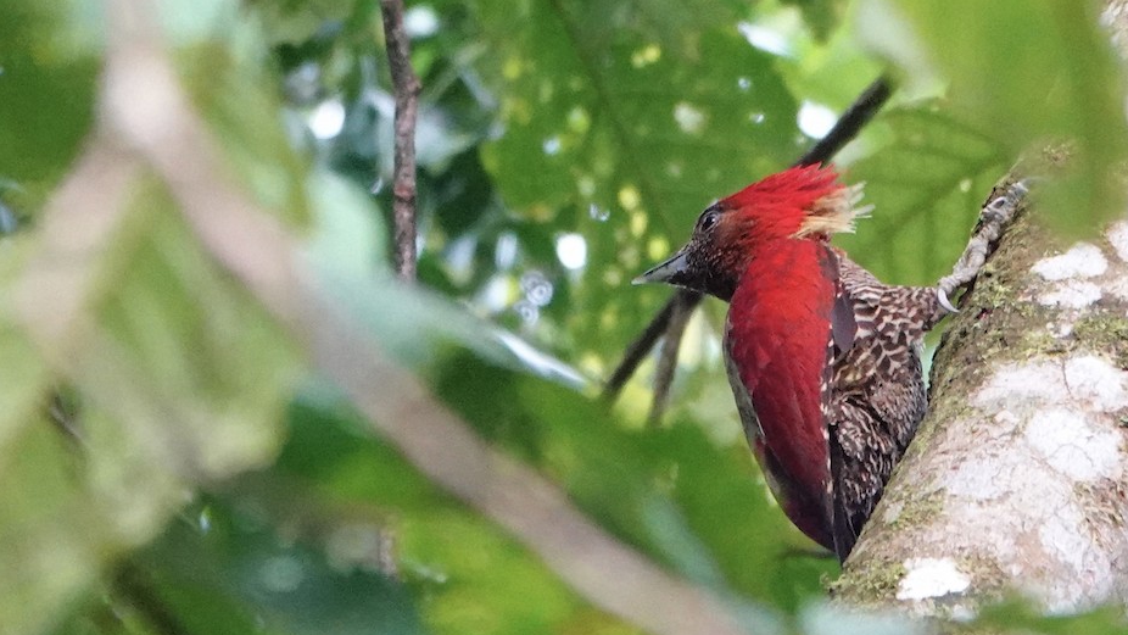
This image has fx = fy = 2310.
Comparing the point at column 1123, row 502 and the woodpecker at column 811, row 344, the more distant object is the woodpecker at column 811, row 344.
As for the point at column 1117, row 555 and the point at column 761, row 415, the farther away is the point at column 761, row 415.
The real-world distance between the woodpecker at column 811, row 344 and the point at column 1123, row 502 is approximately 40.2 cm.
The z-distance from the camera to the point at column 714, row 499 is 47.6 cm.
